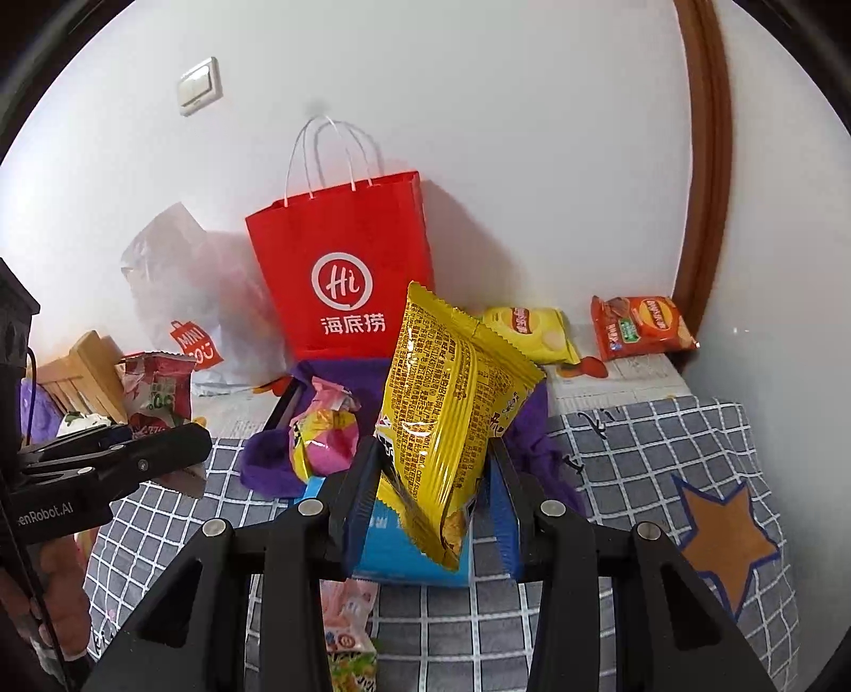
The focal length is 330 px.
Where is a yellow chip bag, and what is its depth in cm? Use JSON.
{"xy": [456, 385], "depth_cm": 10.0}
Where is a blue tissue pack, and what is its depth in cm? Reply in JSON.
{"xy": [391, 558], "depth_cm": 21.8}
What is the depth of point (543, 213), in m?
0.437
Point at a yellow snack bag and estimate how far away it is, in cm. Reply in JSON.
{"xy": [539, 335], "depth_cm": 46.6}
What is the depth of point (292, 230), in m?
0.361
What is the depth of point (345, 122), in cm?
35.3
